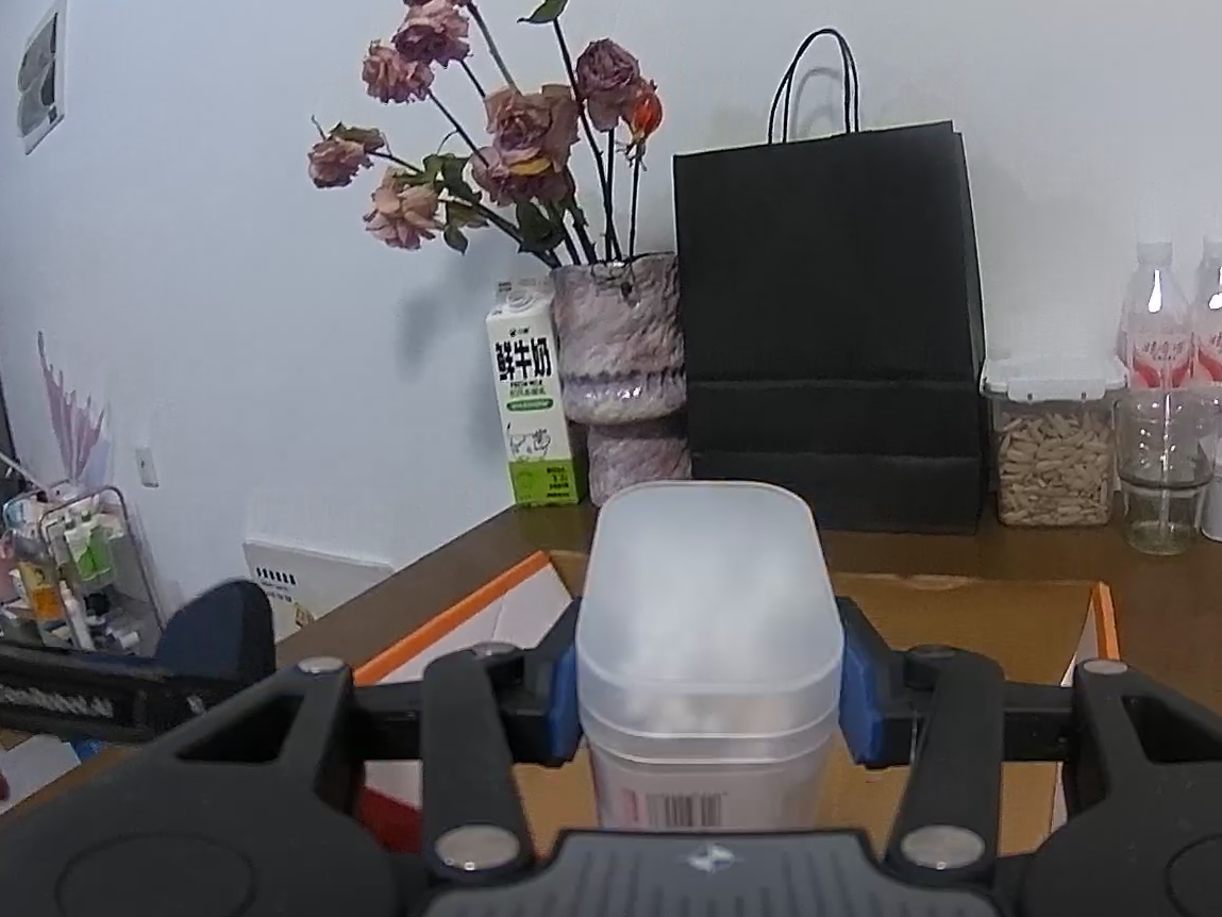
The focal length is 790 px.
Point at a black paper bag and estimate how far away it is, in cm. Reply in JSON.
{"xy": [830, 342], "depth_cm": 65.2}
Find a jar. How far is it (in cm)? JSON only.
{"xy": [1048, 448], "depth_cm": 59.9}
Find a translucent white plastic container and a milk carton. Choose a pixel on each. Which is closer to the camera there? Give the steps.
Translucent white plastic container: at (707, 597), depth ~ 11.0 cm
Milk carton: at (532, 405), depth ~ 80.9 cm
Depths: 11.0 < 80.9
Answer: translucent white plastic container
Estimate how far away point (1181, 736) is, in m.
0.074
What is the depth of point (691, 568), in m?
0.114
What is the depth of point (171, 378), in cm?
128.7
